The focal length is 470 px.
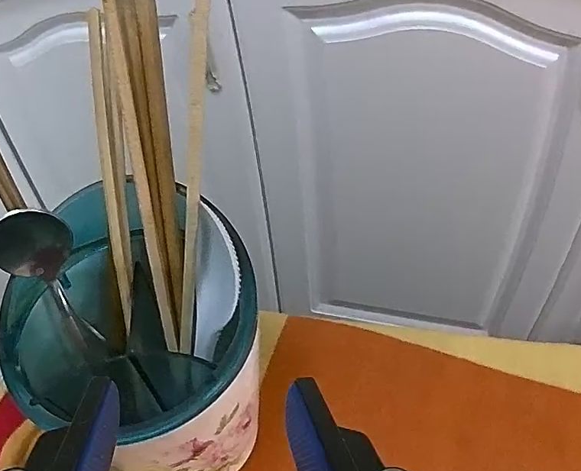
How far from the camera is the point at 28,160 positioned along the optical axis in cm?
72.5

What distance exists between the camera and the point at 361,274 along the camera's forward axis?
0.723 m

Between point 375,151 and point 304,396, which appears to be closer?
point 304,396

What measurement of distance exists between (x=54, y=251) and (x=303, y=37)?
382 millimetres

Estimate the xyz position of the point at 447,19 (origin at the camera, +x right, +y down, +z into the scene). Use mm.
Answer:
(167, -216, 424)

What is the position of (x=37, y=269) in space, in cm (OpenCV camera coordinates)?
(-11.6, 1.5, 19.5)

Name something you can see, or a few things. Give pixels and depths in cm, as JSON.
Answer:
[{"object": "metal spoon", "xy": [30, 246], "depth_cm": 18.6}, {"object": "white floral utensil holder", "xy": [199, 433], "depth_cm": 17.2}]

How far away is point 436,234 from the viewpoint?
0.624m

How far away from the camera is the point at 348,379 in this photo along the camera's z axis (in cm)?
29.0

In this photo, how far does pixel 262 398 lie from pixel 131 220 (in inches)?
5.50

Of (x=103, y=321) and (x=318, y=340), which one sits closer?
(x=103, y=321)

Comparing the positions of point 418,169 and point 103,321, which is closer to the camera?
point 103,321

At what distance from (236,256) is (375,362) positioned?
0.150 meters

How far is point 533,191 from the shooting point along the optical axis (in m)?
0.529

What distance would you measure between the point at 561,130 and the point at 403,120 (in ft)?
0.621

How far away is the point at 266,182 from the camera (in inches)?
25.25

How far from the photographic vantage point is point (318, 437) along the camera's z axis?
0.092 m

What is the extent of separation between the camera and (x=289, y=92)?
1.753 feet
